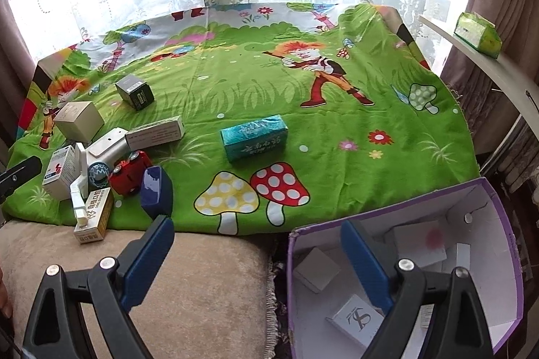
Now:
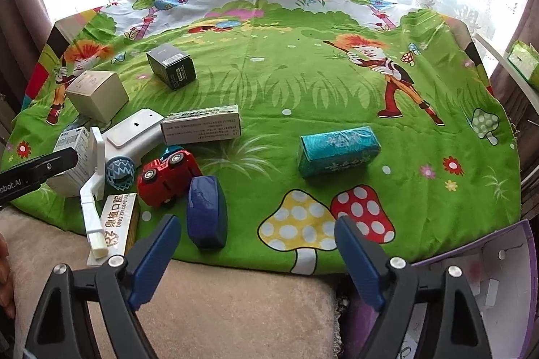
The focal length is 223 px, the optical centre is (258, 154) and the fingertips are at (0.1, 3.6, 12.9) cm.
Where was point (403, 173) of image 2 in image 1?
[320, 149]
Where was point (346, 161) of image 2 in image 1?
[258, 144]
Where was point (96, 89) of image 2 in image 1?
[78, 116]
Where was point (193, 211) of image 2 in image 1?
[145, 192]
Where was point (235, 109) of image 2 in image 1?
[175, 118]
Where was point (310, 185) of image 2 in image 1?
[235, 166]
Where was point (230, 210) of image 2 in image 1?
[175, 191]
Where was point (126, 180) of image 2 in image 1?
[104, 180]
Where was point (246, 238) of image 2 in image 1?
[185, 209]
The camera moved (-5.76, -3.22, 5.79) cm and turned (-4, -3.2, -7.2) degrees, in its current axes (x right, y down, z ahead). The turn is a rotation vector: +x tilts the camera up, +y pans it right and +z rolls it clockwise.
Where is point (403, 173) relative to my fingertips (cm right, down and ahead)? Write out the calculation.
Match in image 1: (320, 149)
Lens distortion: too large to triangulate
Depth ≈ 18.9 cm
Right of the camera ≈ 14.6 cm
Down from the camera ≈ 1.9 cm
Offset = (right, down, depth) − fingertips = (14.6, 1.9, 18.9) − (0.1, 3.6, 12.9) = (14.5, -1.7, 6.0) cm
Would the fingertips close on that exact spot? no
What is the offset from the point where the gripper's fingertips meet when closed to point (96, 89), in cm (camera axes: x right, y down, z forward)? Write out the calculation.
Match in image 1: (78, 116)
Lens distortion: too large to triangulate
Depth ≈ 21.3 cm
Right of the camera ≈ -19.9 cm
Down from the camera ≈ -8.1 cm
Offset = (right, down, depth) − fingertips = (-19.9, -8.1, 21.3) − (0.1, 3.6, 12.9) = (-20.0, -11.7, 8.4) cm
Would the fingertips close on that exact spot? no
